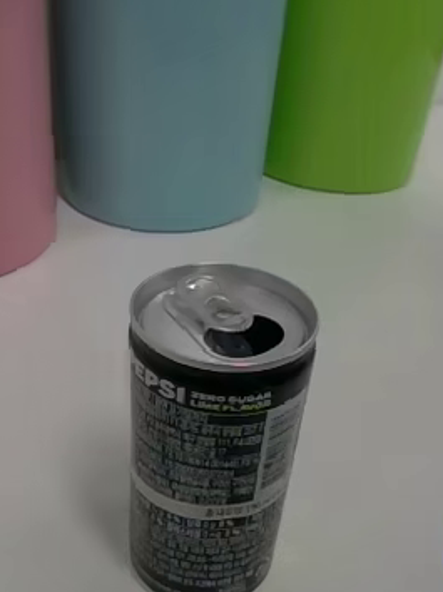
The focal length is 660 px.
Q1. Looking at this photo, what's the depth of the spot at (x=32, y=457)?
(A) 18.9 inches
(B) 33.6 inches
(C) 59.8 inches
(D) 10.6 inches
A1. D

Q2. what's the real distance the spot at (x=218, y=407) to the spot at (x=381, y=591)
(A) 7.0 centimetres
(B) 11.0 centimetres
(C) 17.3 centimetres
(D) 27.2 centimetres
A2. B

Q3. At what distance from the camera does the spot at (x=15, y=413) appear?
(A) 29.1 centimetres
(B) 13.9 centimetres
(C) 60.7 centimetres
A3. A

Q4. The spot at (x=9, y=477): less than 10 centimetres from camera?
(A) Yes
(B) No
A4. B

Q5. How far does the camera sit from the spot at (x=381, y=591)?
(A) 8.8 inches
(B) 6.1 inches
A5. A

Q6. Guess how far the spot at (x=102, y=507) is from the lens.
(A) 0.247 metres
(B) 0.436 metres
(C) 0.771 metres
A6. A

